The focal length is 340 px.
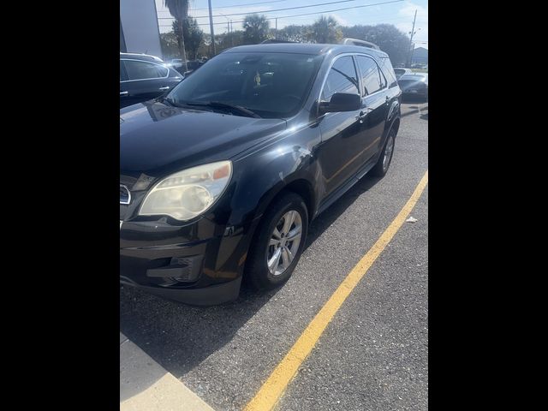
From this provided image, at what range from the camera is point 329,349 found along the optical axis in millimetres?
2057

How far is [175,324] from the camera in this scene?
7.20ft

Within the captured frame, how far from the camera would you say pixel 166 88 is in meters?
6.54

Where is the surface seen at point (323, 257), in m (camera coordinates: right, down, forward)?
(0.43, 0.45, 2.98)

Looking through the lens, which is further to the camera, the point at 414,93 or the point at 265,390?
the point at 414,93

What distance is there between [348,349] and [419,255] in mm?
1417

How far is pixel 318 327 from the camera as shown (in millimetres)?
2221

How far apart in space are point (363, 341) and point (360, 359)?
15 centimetres

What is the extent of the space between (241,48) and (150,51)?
24.8 meters

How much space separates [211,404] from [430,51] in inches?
106

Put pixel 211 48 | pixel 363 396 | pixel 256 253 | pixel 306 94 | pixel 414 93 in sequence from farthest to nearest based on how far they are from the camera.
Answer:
pixel 211 48, pixel 414 93, pixel 306 94, pixel 256 253, pixel 363 396

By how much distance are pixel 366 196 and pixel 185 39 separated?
3189cm

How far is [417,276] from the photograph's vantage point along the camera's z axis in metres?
2.81

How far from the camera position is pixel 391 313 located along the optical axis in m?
2.38

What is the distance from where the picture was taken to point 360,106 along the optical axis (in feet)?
9.46

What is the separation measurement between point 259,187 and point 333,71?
169 cm

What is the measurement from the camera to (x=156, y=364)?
191 cm

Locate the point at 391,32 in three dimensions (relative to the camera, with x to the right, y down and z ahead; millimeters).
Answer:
(16774, -24582, 48562)

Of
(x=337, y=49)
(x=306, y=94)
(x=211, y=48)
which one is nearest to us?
(x=306, y=94)

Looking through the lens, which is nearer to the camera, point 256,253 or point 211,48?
point 256,253

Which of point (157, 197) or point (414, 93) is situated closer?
point (157, 197)

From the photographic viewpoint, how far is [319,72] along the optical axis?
2930 mm

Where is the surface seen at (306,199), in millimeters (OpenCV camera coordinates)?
(249, -43, 2645)
